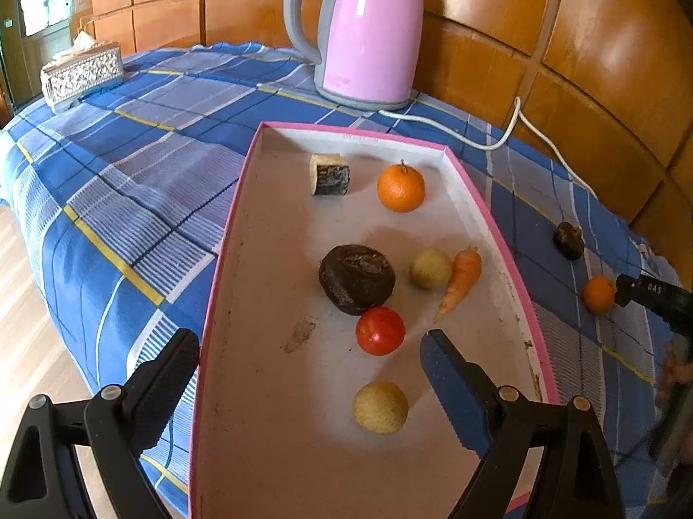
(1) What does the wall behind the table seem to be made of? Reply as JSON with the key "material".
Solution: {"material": "wood"}
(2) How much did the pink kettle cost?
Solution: I can't tell the kettle's price from the photo.
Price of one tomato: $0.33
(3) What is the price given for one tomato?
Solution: $0.33
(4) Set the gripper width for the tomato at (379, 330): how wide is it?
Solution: 2.5 centimeters
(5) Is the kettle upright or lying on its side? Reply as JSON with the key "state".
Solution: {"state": "upright"}
